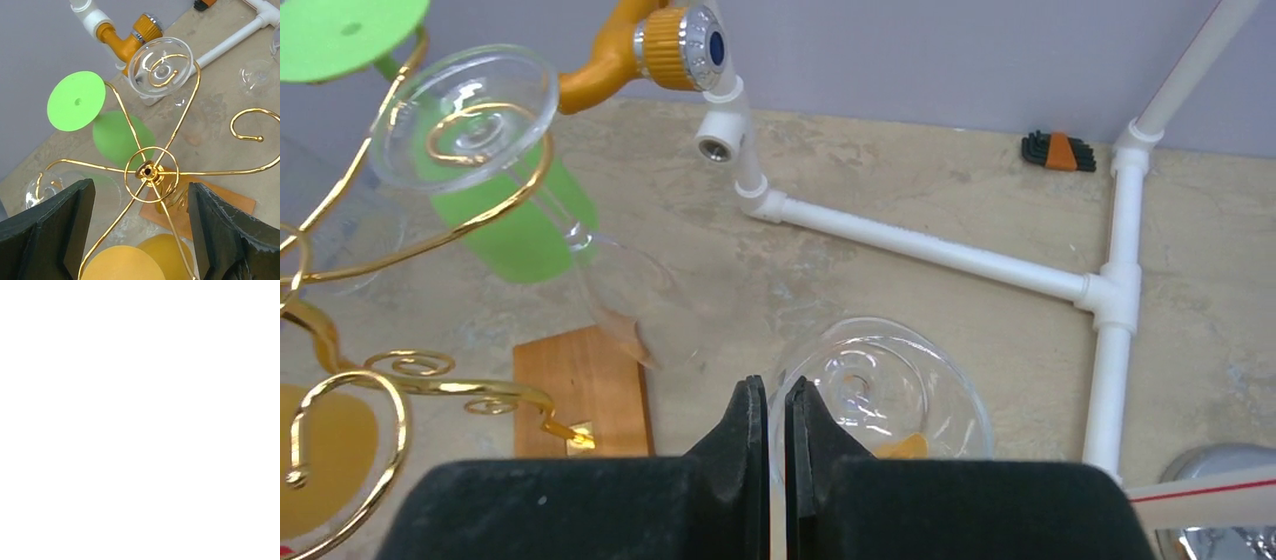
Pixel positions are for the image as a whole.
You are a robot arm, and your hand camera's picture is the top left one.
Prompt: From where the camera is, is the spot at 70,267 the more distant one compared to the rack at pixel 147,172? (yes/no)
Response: no

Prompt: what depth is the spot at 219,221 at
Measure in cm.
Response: about 8.3 centimeters

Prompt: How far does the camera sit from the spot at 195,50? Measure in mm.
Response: about 661 millimeters

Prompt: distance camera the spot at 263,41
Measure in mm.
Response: about 601 millimeters

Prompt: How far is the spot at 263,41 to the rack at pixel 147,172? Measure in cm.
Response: about 54.0 centimeters

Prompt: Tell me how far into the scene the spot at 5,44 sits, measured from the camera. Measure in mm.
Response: about 505 millimeters

